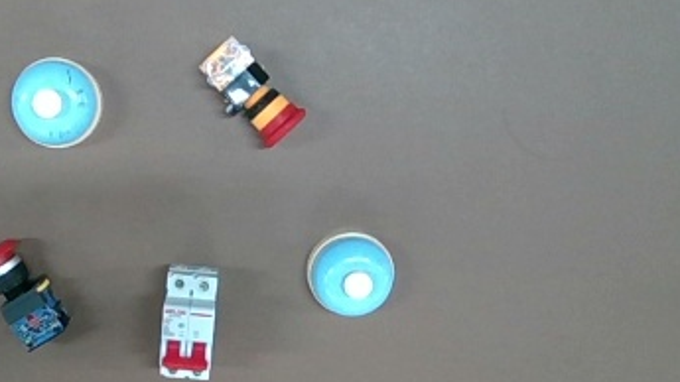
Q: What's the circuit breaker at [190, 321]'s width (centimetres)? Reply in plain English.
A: The real-world width of the circuit breaker at [190, 321] is close to 3.6 centimetres.
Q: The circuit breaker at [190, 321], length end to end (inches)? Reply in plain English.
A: Tip to tip, the circuit breaker at [190, 321] measures about 3.1 inches.
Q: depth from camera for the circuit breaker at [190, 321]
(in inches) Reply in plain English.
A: From the lens, the circuit breaker at [190, 321] is about 20.5 inches away.
